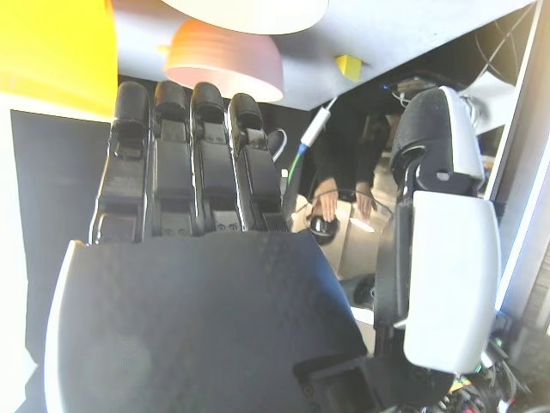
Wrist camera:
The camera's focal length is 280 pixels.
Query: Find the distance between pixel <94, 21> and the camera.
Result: Roughly 8.5in
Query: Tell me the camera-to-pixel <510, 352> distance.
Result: Roughly 14.0in
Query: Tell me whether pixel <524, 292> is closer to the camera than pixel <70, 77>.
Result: No
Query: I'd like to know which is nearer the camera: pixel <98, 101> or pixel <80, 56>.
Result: Pixel <80, 56>
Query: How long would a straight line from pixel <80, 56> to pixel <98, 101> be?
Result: Roughly 1.6in
